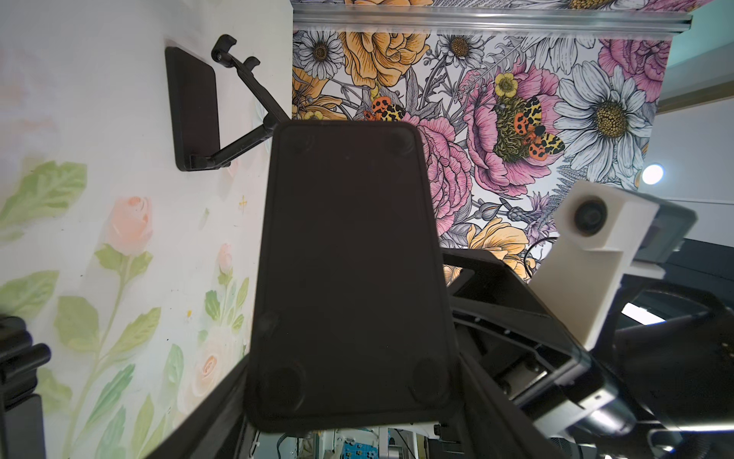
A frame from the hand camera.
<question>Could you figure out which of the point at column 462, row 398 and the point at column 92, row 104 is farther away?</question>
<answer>point at column 92, row 104</answer>
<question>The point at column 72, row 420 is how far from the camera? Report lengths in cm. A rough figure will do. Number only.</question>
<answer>19</answer>
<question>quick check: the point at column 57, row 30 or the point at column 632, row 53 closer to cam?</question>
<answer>point at column 57, row 30</answer>
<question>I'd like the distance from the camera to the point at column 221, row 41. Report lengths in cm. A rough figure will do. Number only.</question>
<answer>26</answer>
